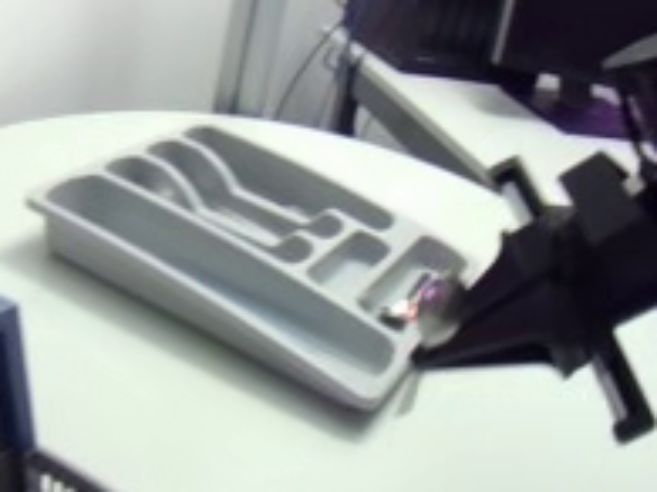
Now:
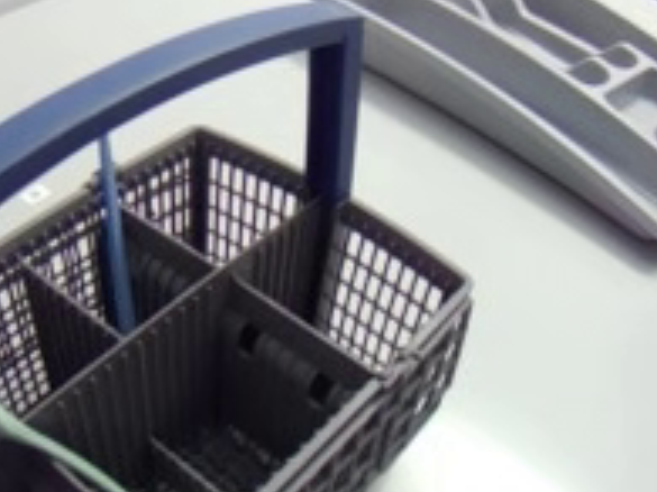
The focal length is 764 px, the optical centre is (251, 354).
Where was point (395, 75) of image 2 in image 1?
[107, 276]
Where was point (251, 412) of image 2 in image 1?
out of view
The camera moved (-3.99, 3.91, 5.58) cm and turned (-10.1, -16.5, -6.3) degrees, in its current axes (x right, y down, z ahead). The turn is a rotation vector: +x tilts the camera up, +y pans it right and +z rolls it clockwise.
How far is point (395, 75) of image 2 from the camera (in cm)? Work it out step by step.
Match in image 1: (107, 276)
Lens distortion: too large to triangulate
Depth ≈ 58.3 cm
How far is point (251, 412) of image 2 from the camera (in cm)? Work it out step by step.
Match in image 1: out of view, so can't triangulate
Depth ≈ 32.8 cm
